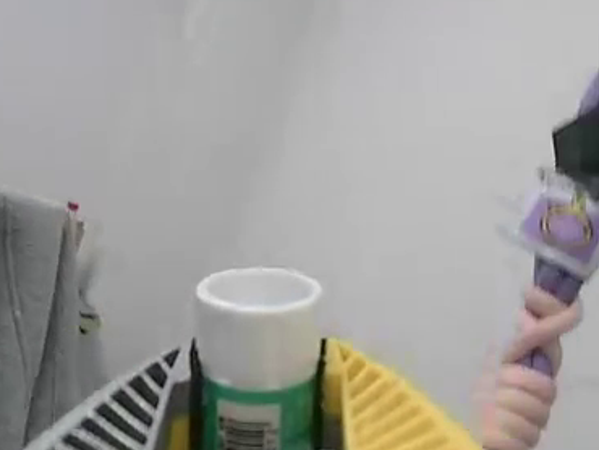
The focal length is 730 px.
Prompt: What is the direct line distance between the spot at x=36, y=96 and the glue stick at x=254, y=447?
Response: 222.7 cm.

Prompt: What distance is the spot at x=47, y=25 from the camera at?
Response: 216.3 cm.

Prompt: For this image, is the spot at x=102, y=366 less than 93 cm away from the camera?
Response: No.

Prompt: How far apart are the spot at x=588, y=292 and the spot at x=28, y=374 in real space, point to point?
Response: 69.2 cm.

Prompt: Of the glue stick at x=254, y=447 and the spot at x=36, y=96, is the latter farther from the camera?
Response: Yes.

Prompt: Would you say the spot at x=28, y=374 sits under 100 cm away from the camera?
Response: Yes.

